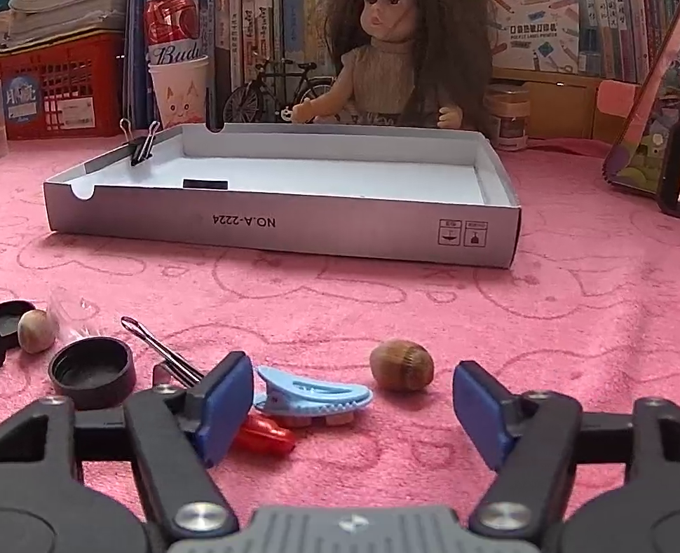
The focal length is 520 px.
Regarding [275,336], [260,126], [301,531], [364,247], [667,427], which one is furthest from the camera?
[260,126]

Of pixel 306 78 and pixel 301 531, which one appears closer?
pixel 301 531

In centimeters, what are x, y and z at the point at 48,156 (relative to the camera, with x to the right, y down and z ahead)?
(-36.0, -14.1, 55.9)

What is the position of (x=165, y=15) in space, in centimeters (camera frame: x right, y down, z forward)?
(-21.3, -31.0, 54.7)

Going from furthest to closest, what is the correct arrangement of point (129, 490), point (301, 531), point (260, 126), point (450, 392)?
point (260, 126), point (450, 392), point (129, 490), point (301, 531)

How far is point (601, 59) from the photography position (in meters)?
0.546

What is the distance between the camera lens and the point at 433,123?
1.730 feet

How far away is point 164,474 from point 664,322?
24.2 centimetres

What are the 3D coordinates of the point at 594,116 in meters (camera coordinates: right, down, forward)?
(0.310, -0.191, 0.561)

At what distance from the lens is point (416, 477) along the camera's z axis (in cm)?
15.0

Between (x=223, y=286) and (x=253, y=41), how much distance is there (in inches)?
19.68

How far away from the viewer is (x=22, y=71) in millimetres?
654

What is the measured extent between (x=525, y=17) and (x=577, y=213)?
0.317 m

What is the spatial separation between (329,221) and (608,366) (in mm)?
162

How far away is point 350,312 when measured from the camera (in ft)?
0.788

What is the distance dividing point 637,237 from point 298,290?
0.239 metres

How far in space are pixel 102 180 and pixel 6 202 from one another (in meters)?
0.109

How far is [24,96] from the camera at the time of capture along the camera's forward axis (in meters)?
0.672

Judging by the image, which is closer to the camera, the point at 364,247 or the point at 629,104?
the point at 364,247

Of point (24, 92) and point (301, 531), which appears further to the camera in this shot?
point (24, 92)

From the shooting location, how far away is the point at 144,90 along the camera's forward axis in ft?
2.179

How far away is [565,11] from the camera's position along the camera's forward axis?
531mm

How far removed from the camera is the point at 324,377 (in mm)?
197
